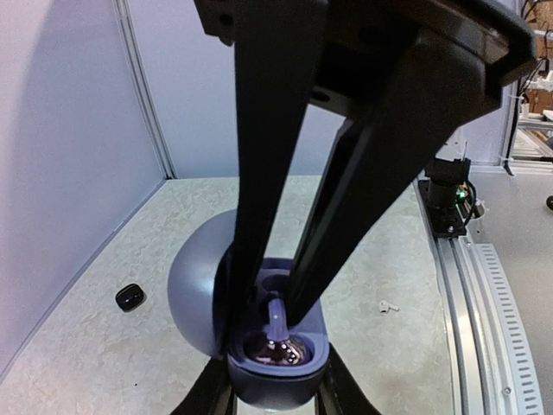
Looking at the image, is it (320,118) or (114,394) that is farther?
(320,118)

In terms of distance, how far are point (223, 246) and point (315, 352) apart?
3.8cm

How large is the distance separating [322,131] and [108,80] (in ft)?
1.958

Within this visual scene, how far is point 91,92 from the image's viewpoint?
0.607 m

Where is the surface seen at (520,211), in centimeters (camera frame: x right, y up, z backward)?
(54.0, -1.6, -48.8)

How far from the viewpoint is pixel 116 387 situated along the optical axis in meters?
0.328

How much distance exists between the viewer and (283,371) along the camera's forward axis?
0.209ft

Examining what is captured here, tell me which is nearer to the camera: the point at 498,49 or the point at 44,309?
the point at 498,49

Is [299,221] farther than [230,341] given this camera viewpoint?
Yes

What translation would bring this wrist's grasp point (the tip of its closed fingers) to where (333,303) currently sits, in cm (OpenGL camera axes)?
(8.9, -9.5, -32.4)

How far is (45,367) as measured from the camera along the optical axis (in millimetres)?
351

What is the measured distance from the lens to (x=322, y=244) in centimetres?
6.6

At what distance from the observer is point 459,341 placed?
31.3cm

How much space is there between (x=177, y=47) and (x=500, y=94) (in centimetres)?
81.8

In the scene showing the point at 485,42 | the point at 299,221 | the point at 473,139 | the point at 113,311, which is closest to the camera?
the point at 485,42

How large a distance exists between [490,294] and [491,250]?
108 millimetres

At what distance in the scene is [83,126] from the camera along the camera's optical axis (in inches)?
23.48

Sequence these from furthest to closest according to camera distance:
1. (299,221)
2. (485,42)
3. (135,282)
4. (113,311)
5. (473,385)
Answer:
(299,221) → (135,282) → (113,311) → (473,385) → (485,42)

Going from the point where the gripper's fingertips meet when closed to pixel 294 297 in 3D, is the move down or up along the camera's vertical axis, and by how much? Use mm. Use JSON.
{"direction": "up", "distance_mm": 28}

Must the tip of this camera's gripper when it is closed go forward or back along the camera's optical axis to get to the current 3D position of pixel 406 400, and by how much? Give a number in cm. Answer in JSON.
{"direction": "forward", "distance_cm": 17.6}

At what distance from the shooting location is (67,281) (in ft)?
1.793

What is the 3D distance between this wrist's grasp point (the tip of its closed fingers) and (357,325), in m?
0.328

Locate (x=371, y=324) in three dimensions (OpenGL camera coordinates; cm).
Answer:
(13.5, -16.8, -37.2)

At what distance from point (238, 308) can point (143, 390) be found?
0.378 metres

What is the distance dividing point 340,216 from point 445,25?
4.9cm

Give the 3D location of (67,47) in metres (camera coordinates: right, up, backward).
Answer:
(-0.489, 0.372, -0.510)

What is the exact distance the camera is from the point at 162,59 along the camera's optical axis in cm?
73.0
